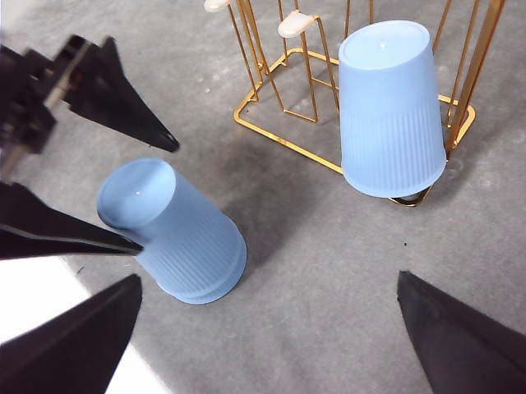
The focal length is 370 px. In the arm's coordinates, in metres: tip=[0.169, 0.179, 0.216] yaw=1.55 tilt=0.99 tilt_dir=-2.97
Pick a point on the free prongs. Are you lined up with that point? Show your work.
Free prongs: at (295, 23)
Going straight down, the gripper lands at: (338, 376)
Offset right in the image ≈ 0.007 m (measured parallel to the ground, though from here the point appears left of the landing spot)
Offset up in the image ≈ 0.206 m
Image right, in the arm's axes = (cos(yaw), sin(yaw)) = (cos(1.55), sin(1.55)) = (0.021, 1.000)
Image up, in the arm's axes = (-sin(yaw), cos(yaw)) = (-1.000, 0.021)
Move = offset right * image right + offset up * image up = 0.007 * (0.021, 1.000) + 0.206 * (-1.000, 0.021) = (-0.206, 0.011) m
Goal = tip + move = (0.169, 0.179) + (-0.206, 0.011) = (-0.037, 0.190) m
Length of the move = sqrt((-0.206)^2 + 0.011^2) = 0.206 m
Lined up (within 0.02 m)? 0.206 >= 0.02, so no
